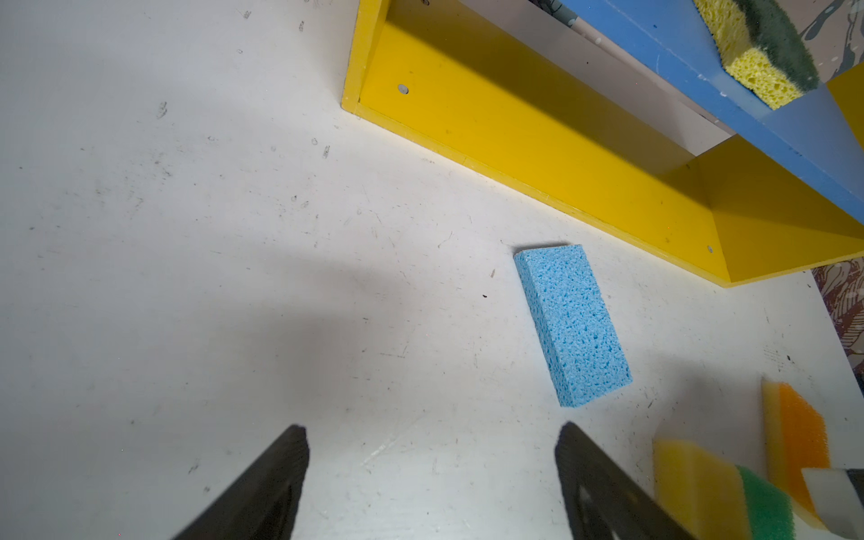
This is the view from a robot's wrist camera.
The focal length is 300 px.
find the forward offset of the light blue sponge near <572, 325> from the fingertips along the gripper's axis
Approx. 14.1 cm.
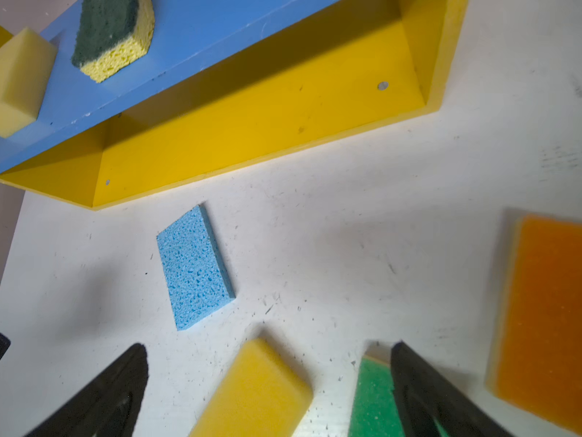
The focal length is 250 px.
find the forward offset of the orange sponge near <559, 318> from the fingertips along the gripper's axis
Approx. 4.7 cm.
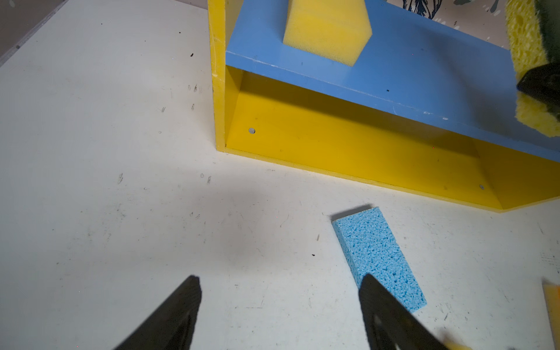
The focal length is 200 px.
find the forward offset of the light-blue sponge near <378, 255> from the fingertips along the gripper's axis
Approx. 11.6 cm.
